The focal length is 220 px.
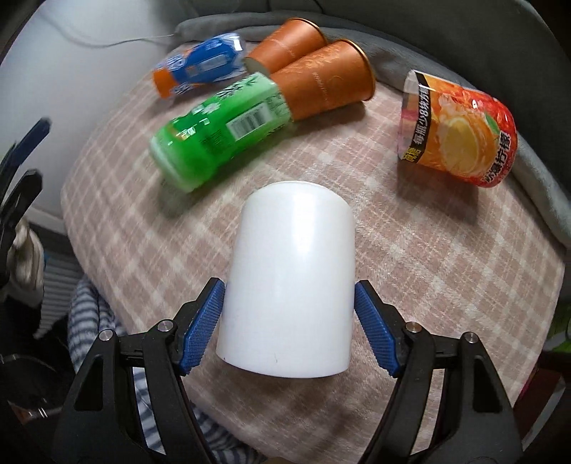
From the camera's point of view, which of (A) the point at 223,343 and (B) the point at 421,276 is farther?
(B) the point at 421,276

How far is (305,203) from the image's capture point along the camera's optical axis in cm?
10.4

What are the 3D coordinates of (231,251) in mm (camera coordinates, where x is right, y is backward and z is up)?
(-46, -177, -21)

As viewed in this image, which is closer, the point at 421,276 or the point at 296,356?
the point at 296,356

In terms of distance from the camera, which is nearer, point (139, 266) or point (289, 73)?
point (289, 73)

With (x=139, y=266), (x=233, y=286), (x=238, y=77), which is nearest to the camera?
(x=233, y=286)

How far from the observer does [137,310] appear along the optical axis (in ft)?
0.569

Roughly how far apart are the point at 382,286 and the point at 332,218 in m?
0.084

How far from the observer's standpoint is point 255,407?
13.5 centimetres

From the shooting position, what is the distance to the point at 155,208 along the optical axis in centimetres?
20.3

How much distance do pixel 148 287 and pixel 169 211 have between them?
0.262ft

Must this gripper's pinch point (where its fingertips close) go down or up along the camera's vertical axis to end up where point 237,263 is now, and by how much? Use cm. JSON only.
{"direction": "up", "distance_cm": 1.8}

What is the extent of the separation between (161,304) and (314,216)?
16.7 cm

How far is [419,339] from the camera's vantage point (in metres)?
0.060

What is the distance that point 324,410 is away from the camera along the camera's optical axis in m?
0.127

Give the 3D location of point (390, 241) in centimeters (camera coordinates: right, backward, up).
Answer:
(8.2, -16.0, -1.3)

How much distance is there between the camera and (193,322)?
7.3cm

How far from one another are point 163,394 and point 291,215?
8.8 cm

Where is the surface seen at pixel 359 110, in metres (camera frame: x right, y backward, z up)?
(0.077, -0.201, 0.122)

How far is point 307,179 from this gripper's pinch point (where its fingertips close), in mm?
97

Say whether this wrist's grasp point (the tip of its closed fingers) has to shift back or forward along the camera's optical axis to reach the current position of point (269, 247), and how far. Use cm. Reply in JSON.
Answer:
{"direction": "back", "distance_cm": 3.2}

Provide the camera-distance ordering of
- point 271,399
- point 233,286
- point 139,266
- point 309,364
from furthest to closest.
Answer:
1. point 139,266
2. point 271,399
3. point 233,286
4. point 309,364

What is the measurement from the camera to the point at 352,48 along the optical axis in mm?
142

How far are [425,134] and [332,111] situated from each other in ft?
0.366

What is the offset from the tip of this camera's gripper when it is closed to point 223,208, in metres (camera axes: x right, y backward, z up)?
(-0.057, -0.061, 0.052)

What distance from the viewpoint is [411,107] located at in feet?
0.475

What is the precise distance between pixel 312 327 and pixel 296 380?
3.68 inches
